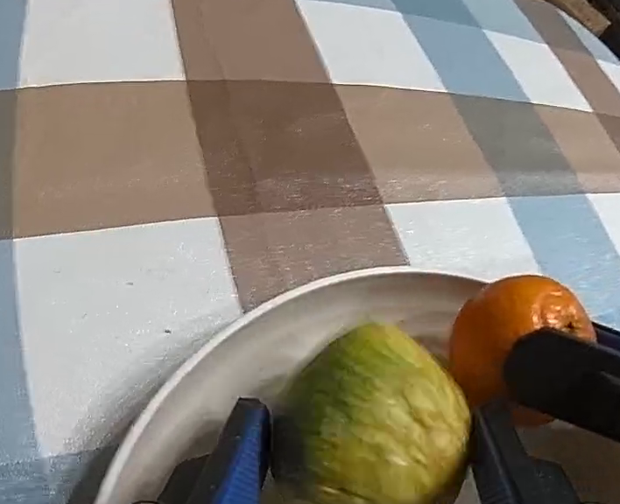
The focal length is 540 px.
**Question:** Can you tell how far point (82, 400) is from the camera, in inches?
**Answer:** 5.9 inches

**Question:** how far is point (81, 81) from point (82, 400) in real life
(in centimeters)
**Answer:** 13.6 centimeters

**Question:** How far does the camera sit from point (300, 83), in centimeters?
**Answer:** 25.5 centimeters

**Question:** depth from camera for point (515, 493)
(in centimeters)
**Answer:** 8.1 centimeters

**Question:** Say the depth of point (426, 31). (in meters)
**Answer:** 0.325 meters

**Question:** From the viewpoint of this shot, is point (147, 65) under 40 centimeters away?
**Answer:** Yes

